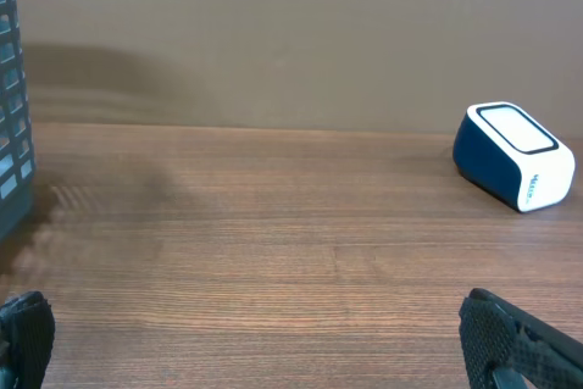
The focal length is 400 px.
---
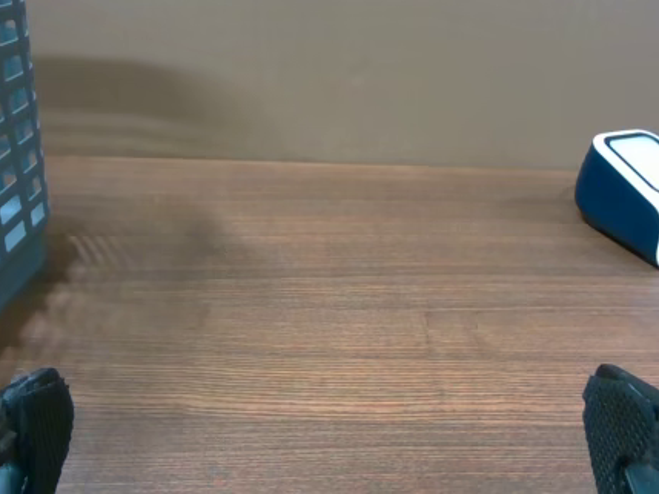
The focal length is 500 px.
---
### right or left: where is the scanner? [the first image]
Right

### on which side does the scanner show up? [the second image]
Right

